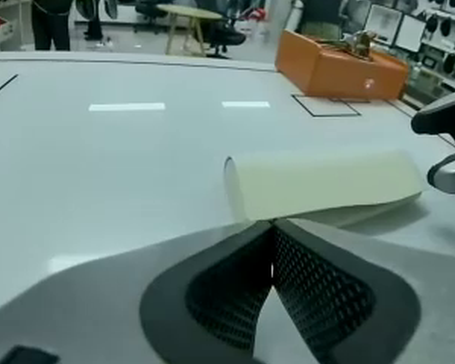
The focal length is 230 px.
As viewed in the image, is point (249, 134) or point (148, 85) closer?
point (249, 134)

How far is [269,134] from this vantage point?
23.6 centimetres

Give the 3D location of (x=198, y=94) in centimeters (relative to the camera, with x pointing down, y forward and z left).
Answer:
(-10.8, 27.9, 4.1)

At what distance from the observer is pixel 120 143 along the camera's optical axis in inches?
7.73

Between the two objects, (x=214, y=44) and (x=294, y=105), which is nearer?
(x=294, y=105)

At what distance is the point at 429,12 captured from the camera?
1609mm

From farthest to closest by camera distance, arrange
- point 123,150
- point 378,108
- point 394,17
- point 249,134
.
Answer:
point 394,17 > point 378,108 > point 249,134 > point 123,150

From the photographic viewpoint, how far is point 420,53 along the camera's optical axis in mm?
2071

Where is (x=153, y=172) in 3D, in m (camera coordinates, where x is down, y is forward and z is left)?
(-0.006, 0.180, 0.056)

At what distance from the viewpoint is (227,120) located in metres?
0.24

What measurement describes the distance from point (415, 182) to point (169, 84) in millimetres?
305

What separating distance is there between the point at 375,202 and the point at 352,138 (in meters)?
0.13

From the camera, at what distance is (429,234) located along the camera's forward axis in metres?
0.15

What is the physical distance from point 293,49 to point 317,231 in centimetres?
35.2

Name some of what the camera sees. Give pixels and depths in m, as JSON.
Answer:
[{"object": "case", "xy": [320, 181], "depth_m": 0.148}]

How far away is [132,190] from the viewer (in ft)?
0.54

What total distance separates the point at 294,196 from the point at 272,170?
0.02 metres

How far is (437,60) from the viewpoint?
189.7 centimetres
